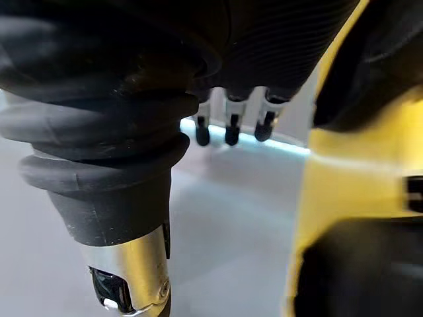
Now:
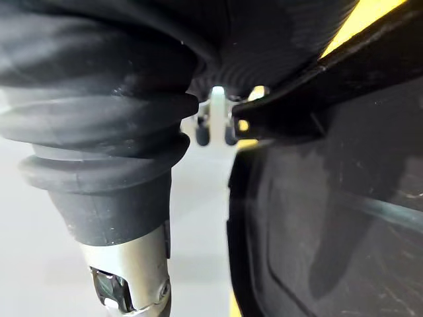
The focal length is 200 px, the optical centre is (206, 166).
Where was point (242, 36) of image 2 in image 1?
on the gripper
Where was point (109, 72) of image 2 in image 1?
on the gripper
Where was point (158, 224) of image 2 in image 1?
on the gripper
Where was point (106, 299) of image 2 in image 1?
on the gripper
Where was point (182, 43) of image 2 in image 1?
on the gripper
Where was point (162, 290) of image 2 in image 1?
on the gripper
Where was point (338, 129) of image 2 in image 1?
out of view
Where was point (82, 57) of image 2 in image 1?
on the gripper
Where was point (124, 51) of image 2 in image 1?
on the gripper
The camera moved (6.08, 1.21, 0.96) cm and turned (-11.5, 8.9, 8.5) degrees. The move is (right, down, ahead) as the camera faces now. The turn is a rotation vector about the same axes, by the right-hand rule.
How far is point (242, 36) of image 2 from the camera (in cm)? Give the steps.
Match in image 1: it moves with the camera, so can't triangulate
Estimated depth ≈ 5.6 cm
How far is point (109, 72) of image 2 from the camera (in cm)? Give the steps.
Match in image 1: it moves with the camera, so can't triangulate
Estimated depth ≈ 4.1 cm
